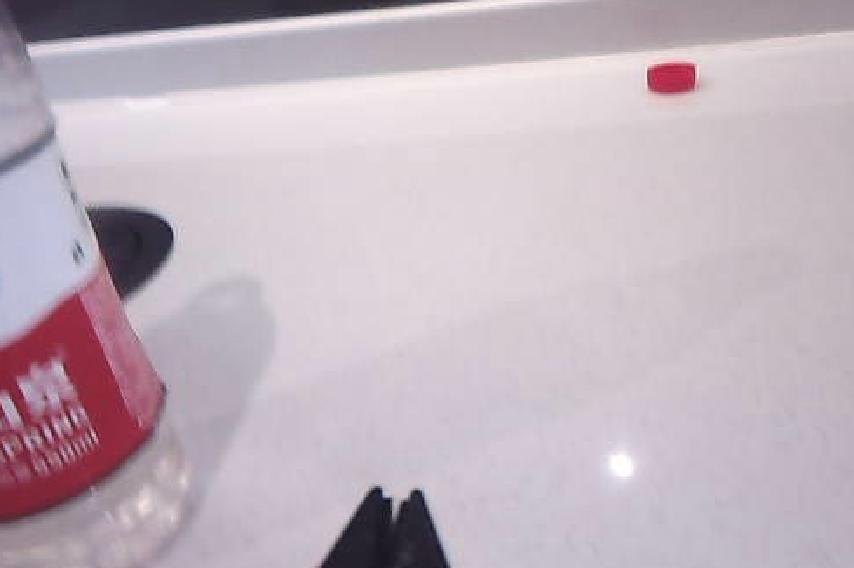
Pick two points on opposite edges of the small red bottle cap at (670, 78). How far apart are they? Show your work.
True size ≈ 3.5 cm
Edges: (645, 78), (698, 78)
Size in pixels = 698 - 645 = 53 px
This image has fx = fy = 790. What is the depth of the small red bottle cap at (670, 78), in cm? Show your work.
Distance from the camera = focal length · true size / size in pixels = 790 · 3.5 / 53 = 52.2 cm
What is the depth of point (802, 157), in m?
0.431
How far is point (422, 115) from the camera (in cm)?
56.0
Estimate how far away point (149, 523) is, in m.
0.232
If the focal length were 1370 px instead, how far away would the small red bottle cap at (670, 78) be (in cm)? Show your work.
Distance from the camera = focal length · true size / size in pixels = 1370 · 3.5 / 53 = 90.5 cm
